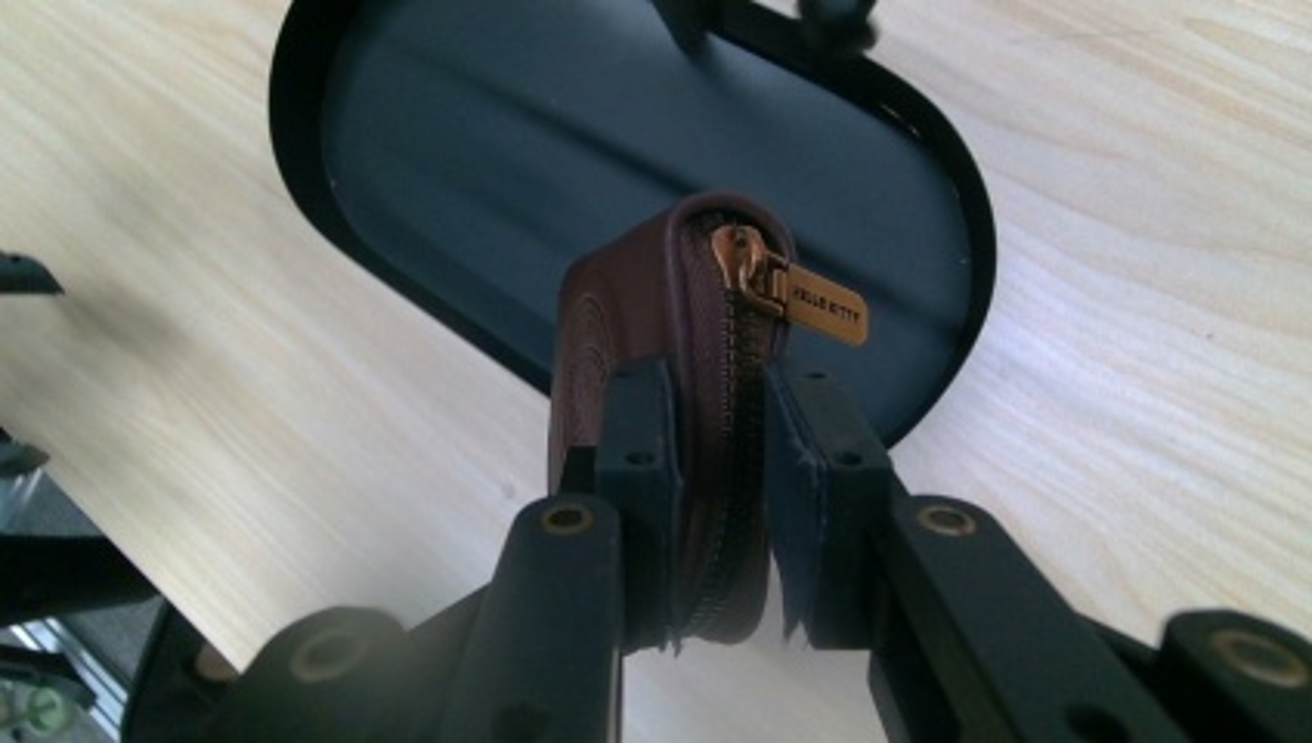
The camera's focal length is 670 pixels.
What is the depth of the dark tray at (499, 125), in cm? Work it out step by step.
Actual span ≈ 28.4 cm
Edge pixels: (274, 144), (991, 248)
Apparent span = sqrt((991 - 274)^2 + (248 - 144)^2) = 725 px
Distance = focal length * actual span / apparent span = 670 * 28.4 / 725 = 26.2 cm
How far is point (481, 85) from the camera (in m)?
0.283
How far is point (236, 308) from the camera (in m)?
0.315
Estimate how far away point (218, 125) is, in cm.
32.2
